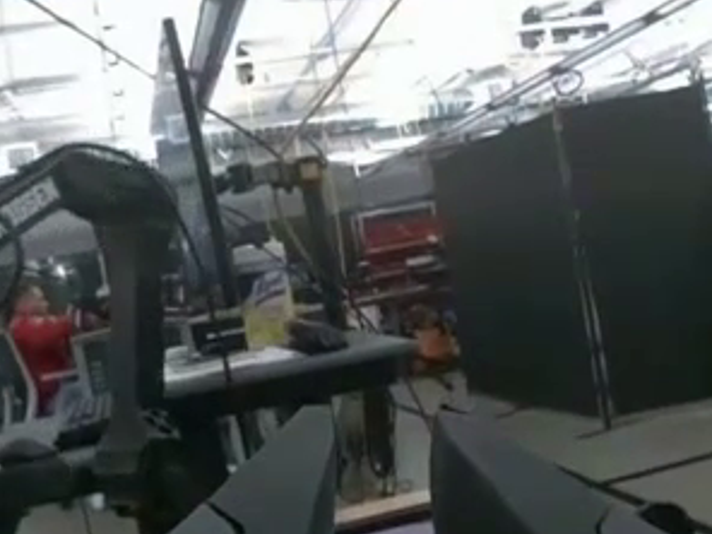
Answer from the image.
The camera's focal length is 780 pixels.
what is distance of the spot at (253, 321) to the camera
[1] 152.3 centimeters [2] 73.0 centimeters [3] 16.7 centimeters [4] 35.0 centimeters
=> [1]
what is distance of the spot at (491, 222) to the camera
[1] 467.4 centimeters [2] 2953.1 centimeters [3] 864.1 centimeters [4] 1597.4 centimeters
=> [1]
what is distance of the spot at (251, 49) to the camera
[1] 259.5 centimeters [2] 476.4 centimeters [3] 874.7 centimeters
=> [2]
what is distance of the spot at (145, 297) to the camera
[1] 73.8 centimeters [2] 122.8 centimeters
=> [1]
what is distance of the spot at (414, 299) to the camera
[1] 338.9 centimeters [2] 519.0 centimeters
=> [2]
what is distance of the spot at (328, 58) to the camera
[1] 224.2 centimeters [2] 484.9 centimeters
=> [2]
